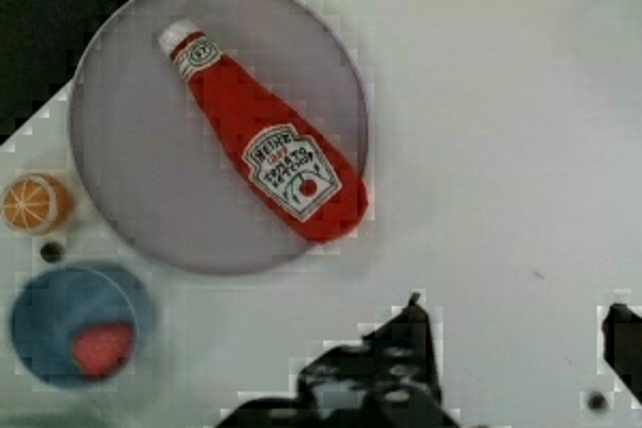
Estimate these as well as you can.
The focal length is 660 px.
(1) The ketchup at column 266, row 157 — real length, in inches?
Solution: About 8.5 inches, I think.
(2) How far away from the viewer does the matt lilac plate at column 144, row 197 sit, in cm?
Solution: That's 54.1 centimetres.
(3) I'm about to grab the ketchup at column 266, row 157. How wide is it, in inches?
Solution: Approximately 2.3 inches.
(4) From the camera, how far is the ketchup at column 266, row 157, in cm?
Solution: That's 49.5 centimetres.
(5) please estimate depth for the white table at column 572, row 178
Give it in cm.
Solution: Depth: 56.5 centimetres.
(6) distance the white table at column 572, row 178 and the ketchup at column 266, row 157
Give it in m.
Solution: 0.259 metres
